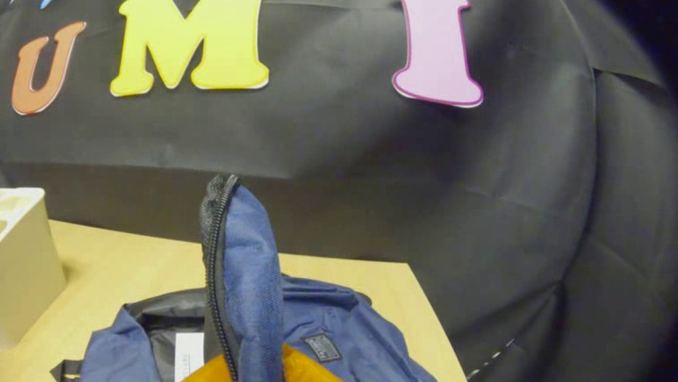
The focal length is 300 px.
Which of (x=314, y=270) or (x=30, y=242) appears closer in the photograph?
(x=30, y=242)

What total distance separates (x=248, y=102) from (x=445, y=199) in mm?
399

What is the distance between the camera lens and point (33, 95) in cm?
43.8

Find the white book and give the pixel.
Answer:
[189,355]

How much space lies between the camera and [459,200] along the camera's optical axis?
0.527 m

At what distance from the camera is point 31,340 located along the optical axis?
6.86 inches

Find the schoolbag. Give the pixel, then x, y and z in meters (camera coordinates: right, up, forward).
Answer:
(355,351), at (0.027, -0.187, 0.272)

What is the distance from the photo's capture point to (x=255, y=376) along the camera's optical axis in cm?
8.7

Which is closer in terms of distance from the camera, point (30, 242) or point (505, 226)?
point (30, 242)

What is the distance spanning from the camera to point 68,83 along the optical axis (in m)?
0.441

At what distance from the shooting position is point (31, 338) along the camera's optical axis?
0.581 ft

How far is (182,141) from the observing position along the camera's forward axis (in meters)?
0.498

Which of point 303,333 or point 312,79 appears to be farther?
point 312,79

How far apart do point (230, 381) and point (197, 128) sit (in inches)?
20.18

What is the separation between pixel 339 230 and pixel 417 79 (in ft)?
1.122

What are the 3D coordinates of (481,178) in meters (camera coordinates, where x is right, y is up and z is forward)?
(0.270, 0.037, 0.512)

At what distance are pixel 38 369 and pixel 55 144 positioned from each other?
0.618m

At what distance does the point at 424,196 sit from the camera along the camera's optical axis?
52.8 cm

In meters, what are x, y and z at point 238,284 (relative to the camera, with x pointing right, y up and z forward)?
(-0.041, -0.044, 0.111)
